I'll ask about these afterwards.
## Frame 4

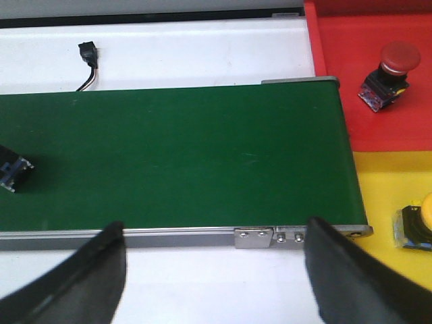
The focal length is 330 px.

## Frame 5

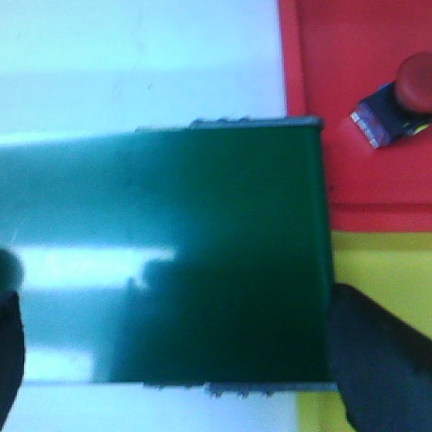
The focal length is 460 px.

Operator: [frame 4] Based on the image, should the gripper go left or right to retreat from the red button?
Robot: left
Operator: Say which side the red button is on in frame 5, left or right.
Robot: right
